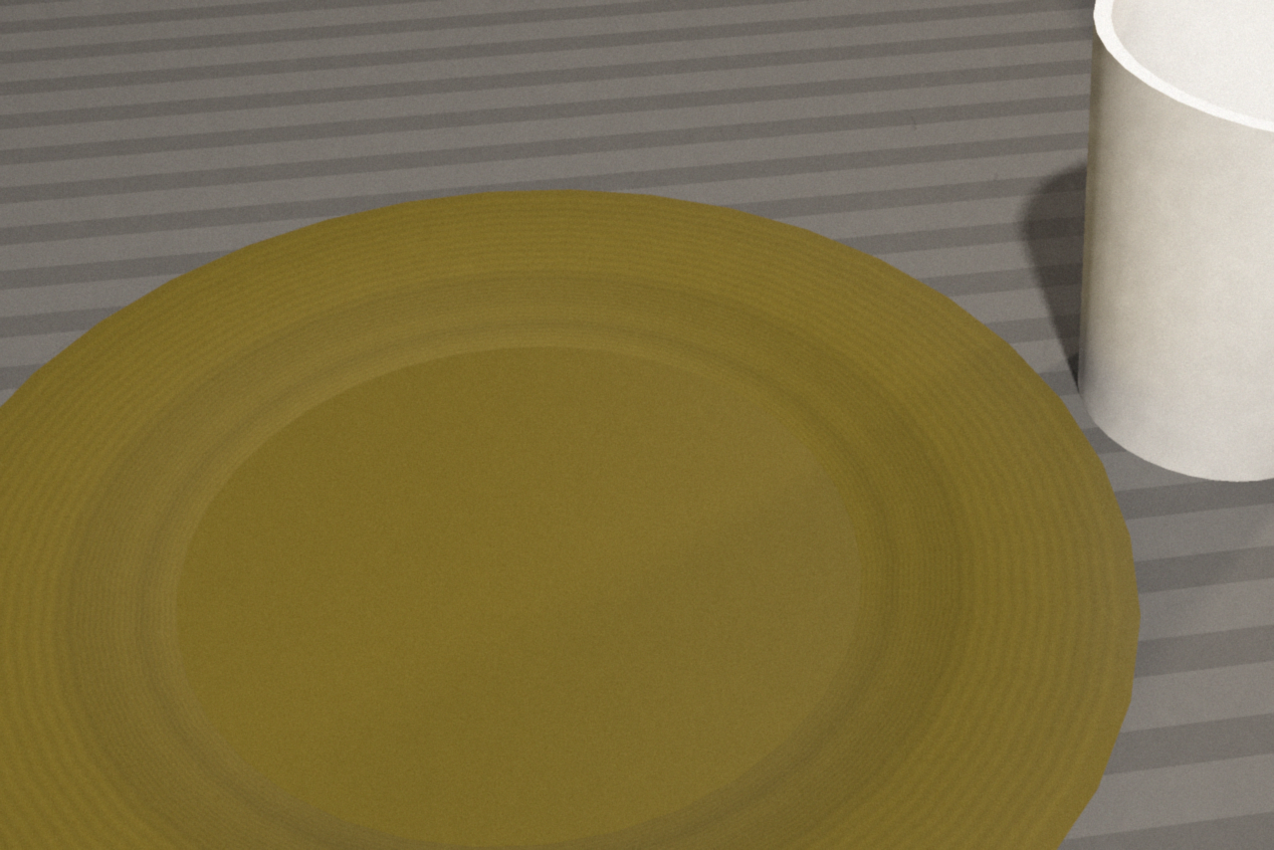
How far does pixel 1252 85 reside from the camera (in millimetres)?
318

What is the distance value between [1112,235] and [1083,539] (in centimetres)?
5.8

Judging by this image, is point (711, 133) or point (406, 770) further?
point (711, 133)

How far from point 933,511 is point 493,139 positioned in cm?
17.8

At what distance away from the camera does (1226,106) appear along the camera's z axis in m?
0.321

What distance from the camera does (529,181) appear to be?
400 mm

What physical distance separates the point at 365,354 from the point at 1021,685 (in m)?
0.156

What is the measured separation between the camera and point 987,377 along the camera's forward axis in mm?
318

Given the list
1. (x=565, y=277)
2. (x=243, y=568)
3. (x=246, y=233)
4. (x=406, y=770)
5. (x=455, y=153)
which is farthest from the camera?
(x=455, y=153)

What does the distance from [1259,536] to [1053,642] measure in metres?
0.063

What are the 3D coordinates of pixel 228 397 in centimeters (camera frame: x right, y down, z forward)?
(-8.4, -0.6, 32.4)

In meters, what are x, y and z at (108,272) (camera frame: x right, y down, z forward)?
(-0.125, -0.036, 0.372)

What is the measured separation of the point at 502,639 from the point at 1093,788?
4.06 inches

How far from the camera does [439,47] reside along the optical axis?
455 millimetres

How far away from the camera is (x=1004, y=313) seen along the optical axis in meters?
0.356

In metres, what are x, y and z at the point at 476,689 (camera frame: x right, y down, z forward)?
(-0.028, 0.046, 0.271)

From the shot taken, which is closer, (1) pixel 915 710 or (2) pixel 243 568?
(1) pixel 915 710

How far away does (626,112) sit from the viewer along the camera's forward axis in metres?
0.425

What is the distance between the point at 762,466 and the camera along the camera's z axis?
1.025 ft

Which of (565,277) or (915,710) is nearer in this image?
(915,710)

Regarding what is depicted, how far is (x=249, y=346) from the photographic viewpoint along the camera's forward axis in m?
0.333

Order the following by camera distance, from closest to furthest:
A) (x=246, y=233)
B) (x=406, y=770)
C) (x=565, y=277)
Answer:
(x=406, y=770) < (x=565, y=277) < (x=246, y=233)

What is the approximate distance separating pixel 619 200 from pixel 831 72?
105 mm
